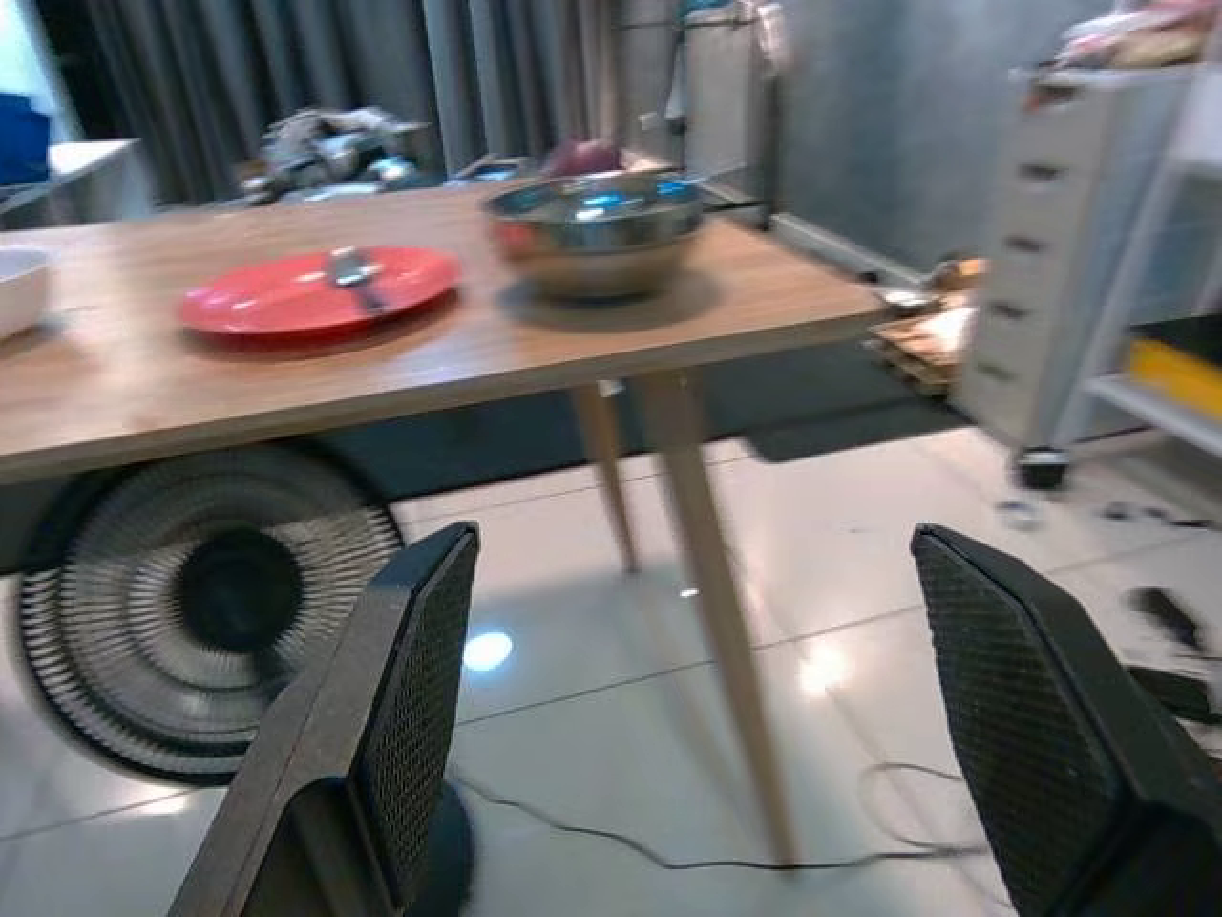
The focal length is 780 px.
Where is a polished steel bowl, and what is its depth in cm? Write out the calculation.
Position in the image: (596, 237)
Edge pixels: (499, 247), (697, 226)
Size in pixels = sqrt((697 - 499)**2 + (247 - 226)**2) = 199 px
Actual size ~ 13.4 cm
Distance = focal length * actual size / size in pixels = 780 * 13.4 / 199 = 52.5 cm
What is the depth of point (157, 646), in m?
0.658
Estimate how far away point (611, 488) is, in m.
1.205
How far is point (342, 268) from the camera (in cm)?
59.4
